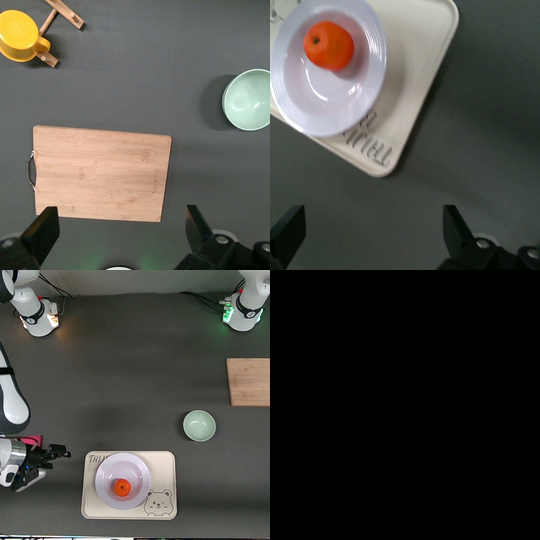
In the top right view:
What gripper opening do I need for the orange seen at [329, 44]?
The orange seen at [329, 44]: about 7.1 centimeters.
What distance separates the tray seen at [419, 50] from the camera?
Maybe 33.0 centimeters.
How far from the camera would you say the orange seen at [329, 44] is?
I'd estimate 32.2 centimeters.
How distant is the orange seen at [329, 44] from the plate seen at [286, 99]?
Best guess: 14.5 centimeters.
